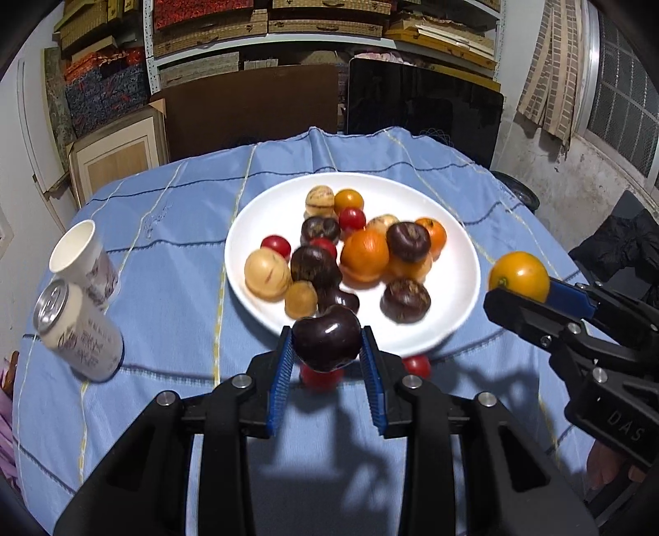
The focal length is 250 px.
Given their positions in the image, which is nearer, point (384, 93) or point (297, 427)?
point (297, 427)

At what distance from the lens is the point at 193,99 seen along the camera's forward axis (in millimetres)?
836

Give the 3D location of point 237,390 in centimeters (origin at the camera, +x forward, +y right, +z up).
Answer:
(7.1, -2.8, -3.8)

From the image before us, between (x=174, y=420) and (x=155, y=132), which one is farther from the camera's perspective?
(x=155, y=132)

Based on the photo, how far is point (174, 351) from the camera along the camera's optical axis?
188mm

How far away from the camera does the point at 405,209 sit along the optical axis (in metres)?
0.311

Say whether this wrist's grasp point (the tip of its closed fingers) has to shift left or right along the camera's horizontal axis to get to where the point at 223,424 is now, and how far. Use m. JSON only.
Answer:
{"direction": "left", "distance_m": 0.028}

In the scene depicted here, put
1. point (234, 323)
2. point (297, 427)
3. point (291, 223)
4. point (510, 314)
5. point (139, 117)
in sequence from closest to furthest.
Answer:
point (510, 314) → point (297, 427) → point (234, 323) → point (291, 223) → point (139, 117)

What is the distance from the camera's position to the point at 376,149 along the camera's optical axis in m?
0.463

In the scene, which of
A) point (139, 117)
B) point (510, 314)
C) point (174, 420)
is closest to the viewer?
point (174, 420)

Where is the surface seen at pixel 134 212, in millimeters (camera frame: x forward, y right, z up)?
(327, -319, 100)

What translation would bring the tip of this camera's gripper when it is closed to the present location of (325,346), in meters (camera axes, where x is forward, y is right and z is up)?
(-0.027, 0.000, 0.003)

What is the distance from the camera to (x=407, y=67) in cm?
84.8

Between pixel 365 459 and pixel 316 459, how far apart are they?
0.034 m

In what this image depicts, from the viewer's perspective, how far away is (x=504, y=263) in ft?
0.338

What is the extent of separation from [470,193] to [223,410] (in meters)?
0.453

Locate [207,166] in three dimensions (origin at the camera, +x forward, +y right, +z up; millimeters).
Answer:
(416, -225, 201)

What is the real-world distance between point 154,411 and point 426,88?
1.391 meters

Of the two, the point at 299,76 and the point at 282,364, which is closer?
the point at 282,364

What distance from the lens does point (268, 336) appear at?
0.204 meters

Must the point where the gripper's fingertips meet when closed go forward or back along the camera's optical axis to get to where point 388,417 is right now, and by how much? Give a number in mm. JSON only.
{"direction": "back", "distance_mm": 65}

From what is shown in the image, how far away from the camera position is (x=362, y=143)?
0.483 meters

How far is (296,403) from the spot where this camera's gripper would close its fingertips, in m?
0.077

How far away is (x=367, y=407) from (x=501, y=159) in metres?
1.763

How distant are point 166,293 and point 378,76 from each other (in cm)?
118.8

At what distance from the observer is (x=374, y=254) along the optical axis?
21.3cm

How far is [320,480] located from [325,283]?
156mm
